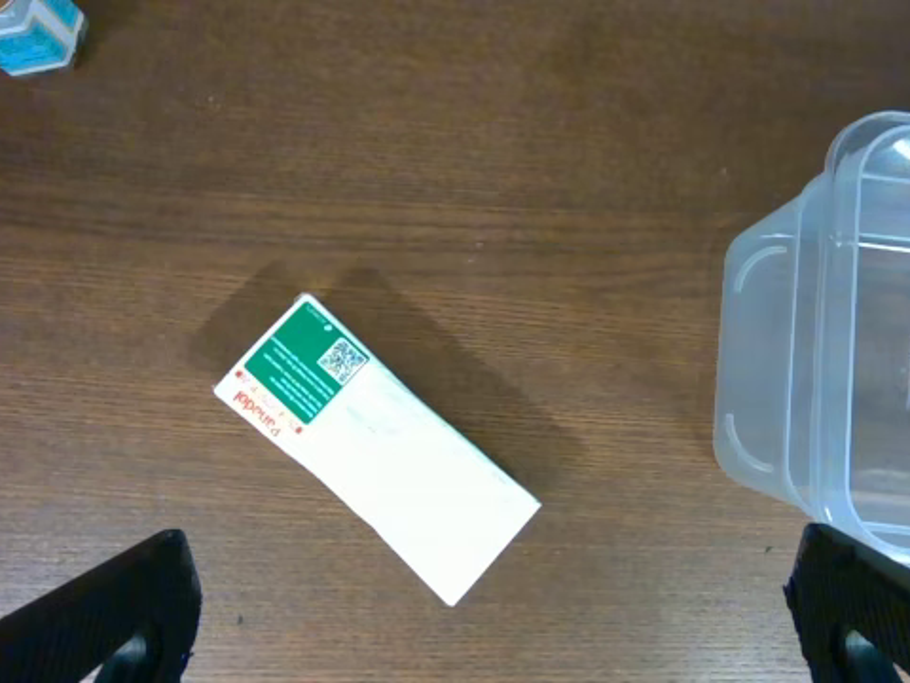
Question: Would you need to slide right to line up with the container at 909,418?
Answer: yes

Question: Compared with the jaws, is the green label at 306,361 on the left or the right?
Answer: left

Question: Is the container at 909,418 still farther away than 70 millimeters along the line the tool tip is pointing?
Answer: yes

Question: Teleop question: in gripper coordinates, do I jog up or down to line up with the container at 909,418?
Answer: down

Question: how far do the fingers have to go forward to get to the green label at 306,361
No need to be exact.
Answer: approx. 0.13 meters

